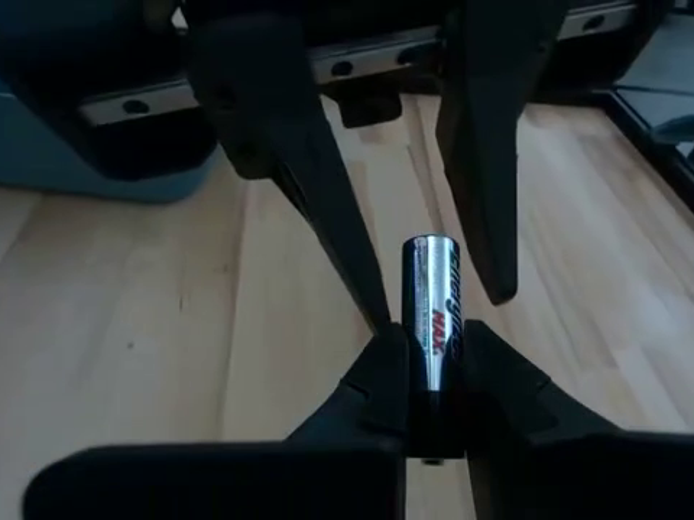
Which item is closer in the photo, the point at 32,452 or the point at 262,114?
the point at 262,114

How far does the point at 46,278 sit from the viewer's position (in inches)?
11.27

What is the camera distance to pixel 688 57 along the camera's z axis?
10.042ft

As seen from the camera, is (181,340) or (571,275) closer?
(181,340)

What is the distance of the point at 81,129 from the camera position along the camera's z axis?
13.8 centimetres

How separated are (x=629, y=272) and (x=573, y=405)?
0.326m

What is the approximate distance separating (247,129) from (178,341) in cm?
16.8

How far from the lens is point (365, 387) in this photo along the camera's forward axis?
73mm

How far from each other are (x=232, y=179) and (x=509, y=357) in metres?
0.317

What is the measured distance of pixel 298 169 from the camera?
4.58 inches

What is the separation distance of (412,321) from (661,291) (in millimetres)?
308

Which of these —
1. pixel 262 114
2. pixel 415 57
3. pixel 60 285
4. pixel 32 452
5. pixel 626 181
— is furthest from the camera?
pixel 626 181

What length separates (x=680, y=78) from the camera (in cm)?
277.8

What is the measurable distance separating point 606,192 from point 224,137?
1.255ft

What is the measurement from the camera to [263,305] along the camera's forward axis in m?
0.286

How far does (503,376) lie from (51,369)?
247mm

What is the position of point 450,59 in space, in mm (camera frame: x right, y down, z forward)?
(30, -58, 135)

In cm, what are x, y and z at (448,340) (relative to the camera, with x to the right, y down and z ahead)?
(2.2, 1.7, 10.1)

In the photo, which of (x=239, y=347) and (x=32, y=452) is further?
(x=239, y=347)

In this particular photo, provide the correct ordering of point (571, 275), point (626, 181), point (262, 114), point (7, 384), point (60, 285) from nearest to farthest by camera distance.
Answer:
point (262, 114)
point (7, 384)
point (60, 285)
point (571, 275)
point (626, 181)

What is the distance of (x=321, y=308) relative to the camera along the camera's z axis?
0.288 metres

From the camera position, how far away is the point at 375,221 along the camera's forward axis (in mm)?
349

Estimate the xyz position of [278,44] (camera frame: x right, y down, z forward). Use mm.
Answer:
(-16, -51, 112)
